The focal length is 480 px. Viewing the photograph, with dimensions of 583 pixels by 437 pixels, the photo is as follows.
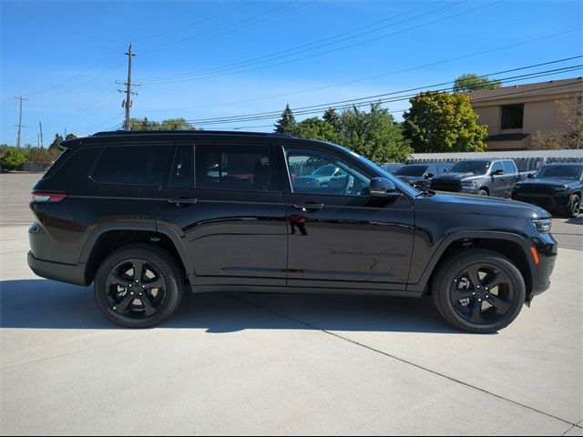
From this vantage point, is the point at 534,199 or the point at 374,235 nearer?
the point at 374,235

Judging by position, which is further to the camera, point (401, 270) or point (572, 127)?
point (572, 127)

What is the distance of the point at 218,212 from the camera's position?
4598 mm

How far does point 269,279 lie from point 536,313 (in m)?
3.03

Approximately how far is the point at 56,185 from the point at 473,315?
14.2 feet

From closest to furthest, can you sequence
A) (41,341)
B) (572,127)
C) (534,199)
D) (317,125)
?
(41,341) < (534,199) < (572,127) < (317,125)

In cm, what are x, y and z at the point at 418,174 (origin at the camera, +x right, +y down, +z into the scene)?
(548, -190, 2066)

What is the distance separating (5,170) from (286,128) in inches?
1909

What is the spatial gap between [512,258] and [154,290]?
384cm

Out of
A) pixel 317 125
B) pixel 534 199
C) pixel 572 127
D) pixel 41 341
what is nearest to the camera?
pixel 41 341

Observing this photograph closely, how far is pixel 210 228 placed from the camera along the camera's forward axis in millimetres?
4613

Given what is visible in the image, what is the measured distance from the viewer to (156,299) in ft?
15.7

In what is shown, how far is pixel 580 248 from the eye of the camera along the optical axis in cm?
970

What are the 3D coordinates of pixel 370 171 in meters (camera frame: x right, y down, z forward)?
(0.77, -0.46, 4.68)

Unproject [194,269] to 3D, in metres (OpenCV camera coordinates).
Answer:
(-0.95, 0.49, 4.69)

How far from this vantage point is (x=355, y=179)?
184 inches

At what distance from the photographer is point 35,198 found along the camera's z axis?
4828 millimetres

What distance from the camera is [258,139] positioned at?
15.8ft

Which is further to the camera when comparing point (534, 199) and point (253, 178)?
point (534, 199)

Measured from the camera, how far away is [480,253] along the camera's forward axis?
457 cm

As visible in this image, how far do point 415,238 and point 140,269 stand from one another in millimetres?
2679

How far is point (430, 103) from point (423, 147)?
14.9ft

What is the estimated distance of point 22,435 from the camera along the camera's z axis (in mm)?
2896
